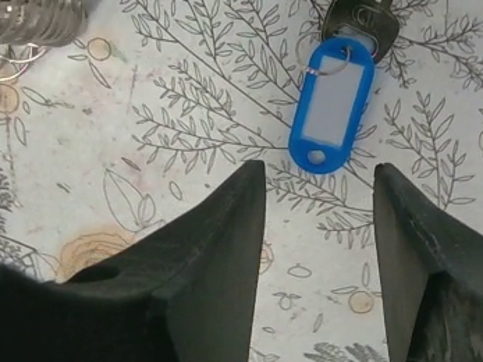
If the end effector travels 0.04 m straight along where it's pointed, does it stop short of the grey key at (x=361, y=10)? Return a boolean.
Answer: True
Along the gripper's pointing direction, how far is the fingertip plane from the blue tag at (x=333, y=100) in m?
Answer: It's 0.040 m.
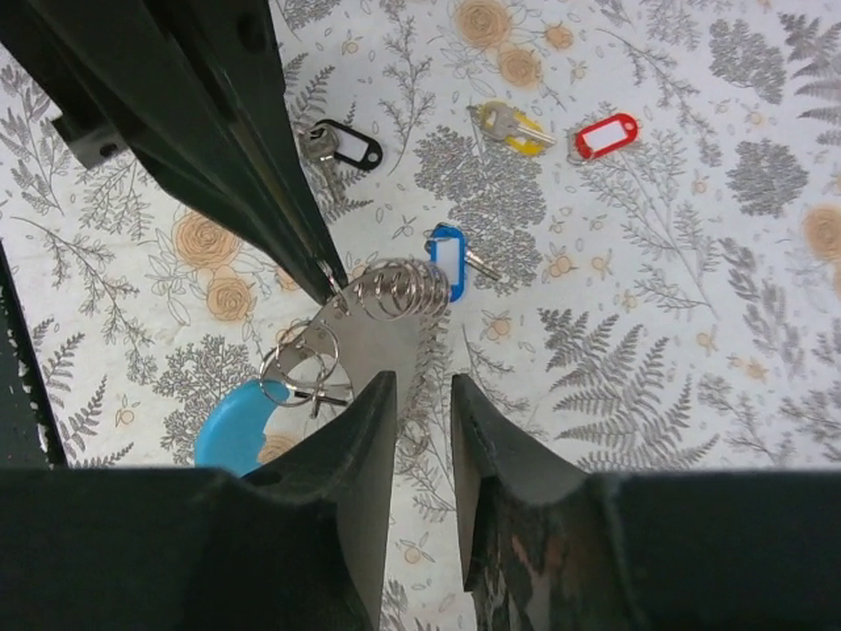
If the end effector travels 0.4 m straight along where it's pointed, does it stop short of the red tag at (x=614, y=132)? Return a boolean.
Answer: False
